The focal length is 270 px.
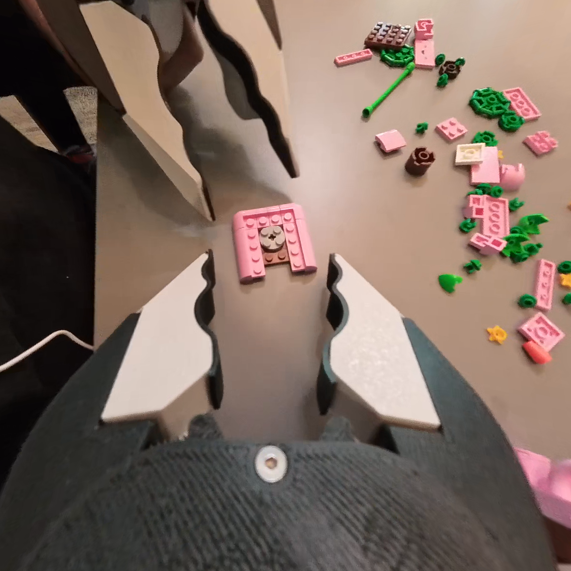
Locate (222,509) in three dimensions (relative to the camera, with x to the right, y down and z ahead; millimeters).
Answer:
(-11, 37, 45)

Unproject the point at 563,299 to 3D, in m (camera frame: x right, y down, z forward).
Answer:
(0.164, 0.008, 0.169)

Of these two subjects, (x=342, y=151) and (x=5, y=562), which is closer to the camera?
(x=5, y=562)

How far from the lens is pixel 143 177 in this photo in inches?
7.23

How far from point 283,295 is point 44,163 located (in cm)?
19.3

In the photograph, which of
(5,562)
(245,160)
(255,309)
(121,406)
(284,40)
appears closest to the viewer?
(5,562)

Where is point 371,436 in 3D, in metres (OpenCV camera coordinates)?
(0.021, 0.037, 0.069)

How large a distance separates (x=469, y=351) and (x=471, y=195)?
3.95 inches

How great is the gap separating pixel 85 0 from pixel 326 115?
156 mm

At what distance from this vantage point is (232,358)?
0.149 metres

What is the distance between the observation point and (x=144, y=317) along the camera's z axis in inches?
3.42

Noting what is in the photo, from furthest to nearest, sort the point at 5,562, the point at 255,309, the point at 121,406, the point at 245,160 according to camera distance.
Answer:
the point at 245,160 → the point at 255,309 → the point at 121,406 → the point at 5,562

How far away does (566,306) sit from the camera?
168 mm

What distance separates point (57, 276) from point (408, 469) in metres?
0.185

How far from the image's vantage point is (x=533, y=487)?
0.382 ft

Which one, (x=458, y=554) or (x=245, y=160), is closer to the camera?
(x=458, y=554)

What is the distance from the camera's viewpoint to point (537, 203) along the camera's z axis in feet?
0.624

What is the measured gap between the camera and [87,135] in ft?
3.417

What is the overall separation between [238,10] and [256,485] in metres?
0.189

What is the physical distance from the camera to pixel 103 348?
2.98 inches

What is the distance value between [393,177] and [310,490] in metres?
0.197

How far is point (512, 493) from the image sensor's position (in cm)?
5.3

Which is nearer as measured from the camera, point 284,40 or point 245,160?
point 245,160
